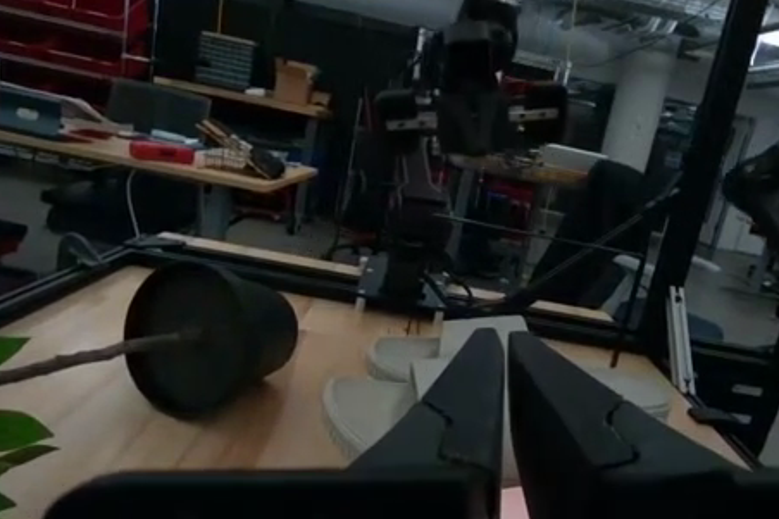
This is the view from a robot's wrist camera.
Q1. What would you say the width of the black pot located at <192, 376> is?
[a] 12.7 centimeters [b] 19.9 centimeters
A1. [a]

